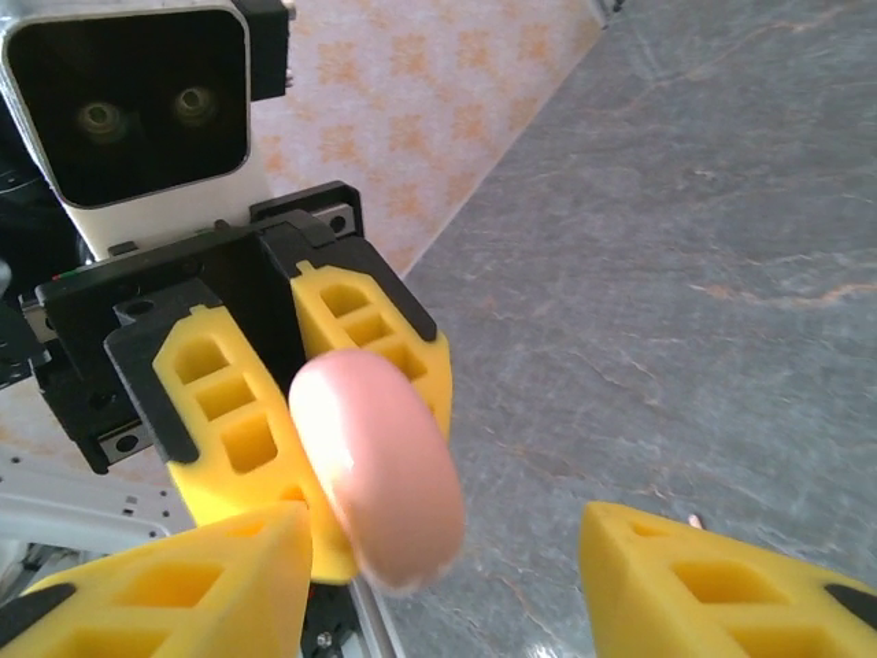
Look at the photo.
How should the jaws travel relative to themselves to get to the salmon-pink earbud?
left: 0.012 m; up: 0.015 m; forward: 0.004 m
